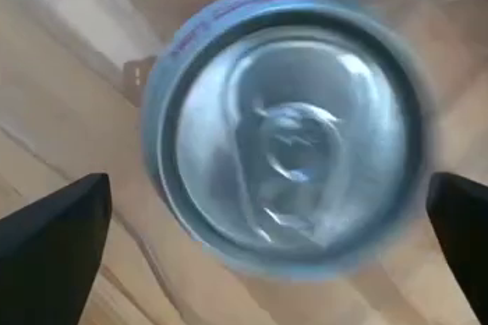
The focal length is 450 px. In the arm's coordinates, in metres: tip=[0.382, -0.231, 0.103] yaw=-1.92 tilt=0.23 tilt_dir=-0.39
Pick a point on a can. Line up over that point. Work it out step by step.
Can: at (292, 134)
Going straight down, the gripper lands at: (277, 191)
Error right in the picture ~ 0.001 m
Error up in the picture ~ 0.017 m
Picture right, in the arm's axes = (cos(yaw), sin(yaw)) = (cos(-1.92), sin(-1.92)) = (-0.342, -0.940)
Picture up, in the arm's axes = (-sin(yaw), cos(yaw)) = (0.940, -0.342)
Move = error right * picture right + error up * picture up = 0.001 * (-0.342, -0.940) + 0.017 * (0.940, -0.342) = (0.016, -0.007) m
Target = tip + move = (0.382, -0.231) + (0.016, -0.007) = (0.398, -0.238) m
Length of the move = sqrt(0.016**2 + (-0.007)**2) = 0.017 m
Lined up already (within 0.02 m)? 0.017 < 0.02, so yes
